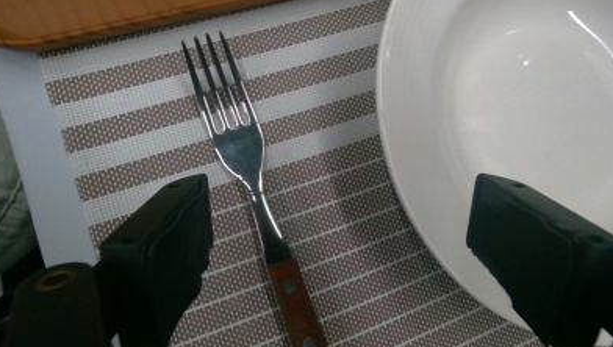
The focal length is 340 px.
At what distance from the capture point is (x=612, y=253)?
0.06 metres

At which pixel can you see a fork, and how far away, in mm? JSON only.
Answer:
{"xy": [243, 144], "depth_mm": 162}

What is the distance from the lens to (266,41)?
0.554ft

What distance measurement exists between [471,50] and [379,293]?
0.431 feet

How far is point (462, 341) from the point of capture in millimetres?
172

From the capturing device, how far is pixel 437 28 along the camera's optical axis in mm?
151

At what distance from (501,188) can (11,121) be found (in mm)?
192

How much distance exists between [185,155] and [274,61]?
2.48 inches

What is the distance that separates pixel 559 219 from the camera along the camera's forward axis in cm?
7.0

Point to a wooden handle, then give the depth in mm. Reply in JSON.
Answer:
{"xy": [291, 302], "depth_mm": 151}

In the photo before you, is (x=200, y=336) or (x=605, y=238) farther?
(x=200, y=336)

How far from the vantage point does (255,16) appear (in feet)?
0.55

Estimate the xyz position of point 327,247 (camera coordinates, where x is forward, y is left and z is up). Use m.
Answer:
(0.166, -0.010, -0.036)

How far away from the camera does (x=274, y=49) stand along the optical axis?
0.17m

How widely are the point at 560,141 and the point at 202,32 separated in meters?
0.20

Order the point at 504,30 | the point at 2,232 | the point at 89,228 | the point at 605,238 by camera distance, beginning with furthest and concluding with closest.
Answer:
the point at 2,232
the point at 504,30
the point at 89,228
the point at 605,238

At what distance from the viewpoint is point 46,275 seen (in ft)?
0.20

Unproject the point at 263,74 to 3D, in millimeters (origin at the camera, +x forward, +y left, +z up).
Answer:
(168, 21, 49)

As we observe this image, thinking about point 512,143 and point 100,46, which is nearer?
point 100,46
